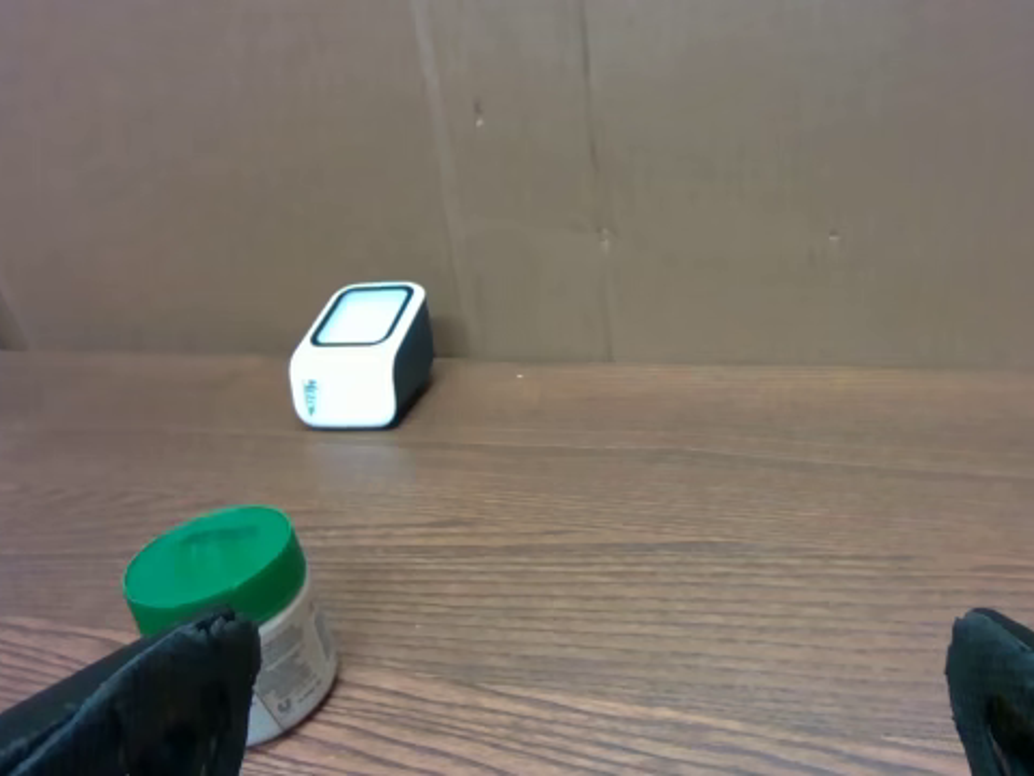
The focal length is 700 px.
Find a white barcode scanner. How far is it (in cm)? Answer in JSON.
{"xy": [360, 358], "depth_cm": 54.9}
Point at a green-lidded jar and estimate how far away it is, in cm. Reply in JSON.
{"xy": [227, 561], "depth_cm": 28.5}
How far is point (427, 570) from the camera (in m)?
0.402
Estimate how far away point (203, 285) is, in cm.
75.9
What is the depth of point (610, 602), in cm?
36.7
